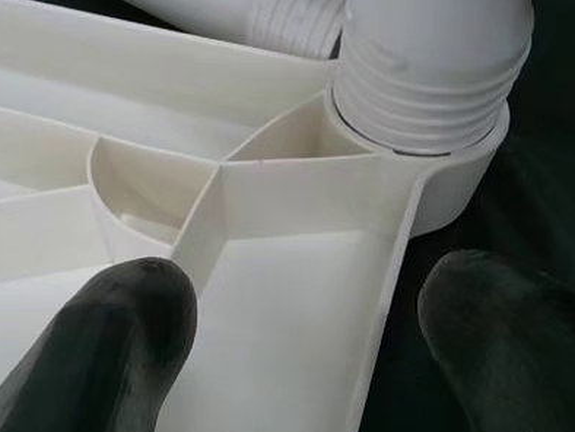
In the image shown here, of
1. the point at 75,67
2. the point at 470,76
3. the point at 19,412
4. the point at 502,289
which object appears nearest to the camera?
the point at 19,412

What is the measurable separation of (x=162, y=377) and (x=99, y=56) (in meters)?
0.190

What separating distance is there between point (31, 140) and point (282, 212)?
89 millimetres

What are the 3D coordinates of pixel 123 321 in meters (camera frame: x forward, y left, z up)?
(0.074, 0.021, -0.013)

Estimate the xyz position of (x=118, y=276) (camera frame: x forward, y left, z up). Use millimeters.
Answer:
(84, 24, -9)

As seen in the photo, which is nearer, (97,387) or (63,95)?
(97,387)

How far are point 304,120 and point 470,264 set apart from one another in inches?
4.89

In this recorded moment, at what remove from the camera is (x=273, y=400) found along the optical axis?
16.5 centimetres

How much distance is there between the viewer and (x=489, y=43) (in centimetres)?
16.5

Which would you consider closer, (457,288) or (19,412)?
(19,412)

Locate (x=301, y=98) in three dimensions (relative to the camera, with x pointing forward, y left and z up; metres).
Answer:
(0.227, -0.005, 0.044)

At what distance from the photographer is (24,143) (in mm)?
202

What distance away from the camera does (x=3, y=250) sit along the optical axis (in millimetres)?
181

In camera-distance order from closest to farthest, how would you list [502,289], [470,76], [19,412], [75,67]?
[19,412] → [502,289] → [470,76] → [75,67]

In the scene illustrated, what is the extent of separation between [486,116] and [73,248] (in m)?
0.135

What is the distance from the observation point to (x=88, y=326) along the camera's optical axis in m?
0.071

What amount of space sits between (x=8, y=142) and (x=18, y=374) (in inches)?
6.29

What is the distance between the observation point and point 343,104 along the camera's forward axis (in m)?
0.195

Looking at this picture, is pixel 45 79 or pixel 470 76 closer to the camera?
pixel 470 76

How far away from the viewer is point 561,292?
81 mm

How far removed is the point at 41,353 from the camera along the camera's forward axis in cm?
6.7

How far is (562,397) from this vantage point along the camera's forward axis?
66 millimetres

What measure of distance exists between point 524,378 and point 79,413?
52mm
